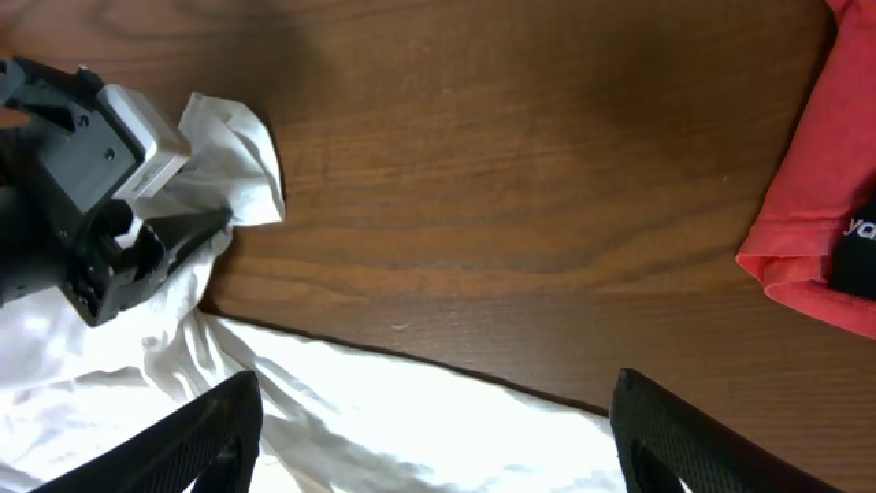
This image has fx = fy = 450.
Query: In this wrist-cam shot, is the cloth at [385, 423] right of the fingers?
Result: No.
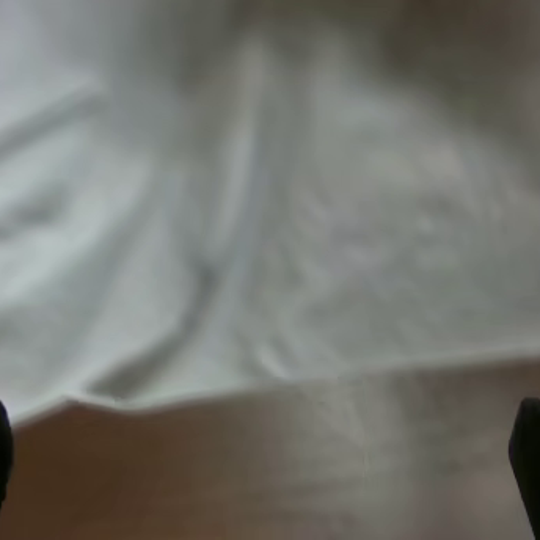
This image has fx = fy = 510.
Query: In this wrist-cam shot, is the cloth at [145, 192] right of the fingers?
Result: No.
